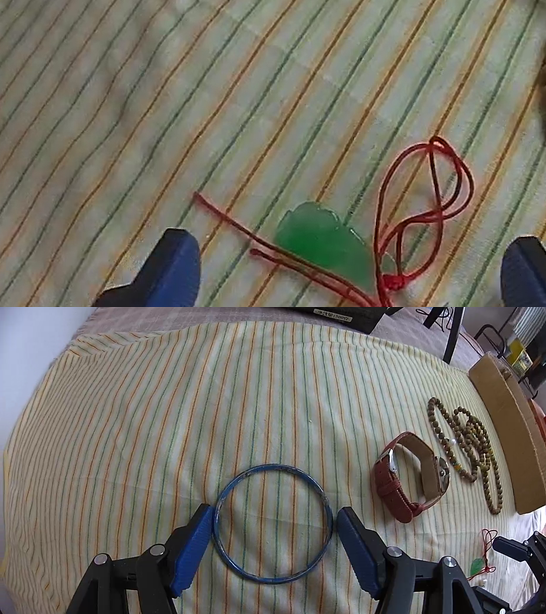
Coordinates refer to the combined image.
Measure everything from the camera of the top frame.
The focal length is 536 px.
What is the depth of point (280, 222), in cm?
13.2
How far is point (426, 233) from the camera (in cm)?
12.9
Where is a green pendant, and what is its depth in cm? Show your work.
Pixel: (323, 244)
Edges: (283, 218), (373, 264)
Size in the image = sqrt((373 - 283)^2 + (264 - 218)^2) = 101 px
Physical size ≈ 2.5 cm
Distance = focal length * physical size / size in the image = 536 * 2.5 / 101 = 13.3 cm
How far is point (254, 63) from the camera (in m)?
0.151
